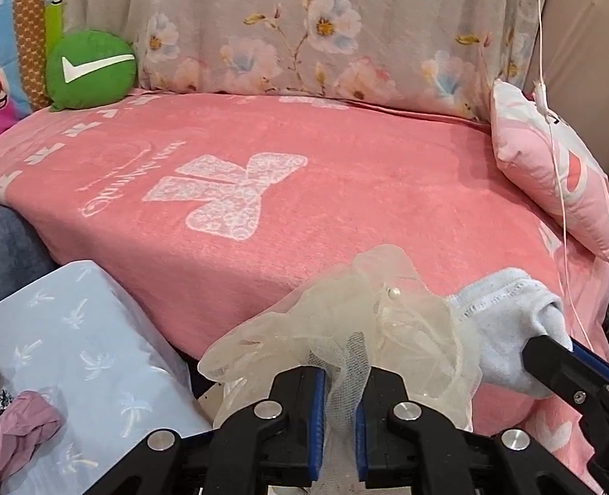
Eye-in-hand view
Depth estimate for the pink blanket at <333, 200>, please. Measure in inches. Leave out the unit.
21
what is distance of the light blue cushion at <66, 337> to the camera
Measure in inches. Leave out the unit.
14
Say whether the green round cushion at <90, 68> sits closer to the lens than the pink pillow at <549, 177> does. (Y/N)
N.
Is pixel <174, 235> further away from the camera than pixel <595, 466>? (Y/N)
Y.
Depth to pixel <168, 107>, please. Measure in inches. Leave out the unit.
35
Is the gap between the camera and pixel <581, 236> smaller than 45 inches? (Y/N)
Y.
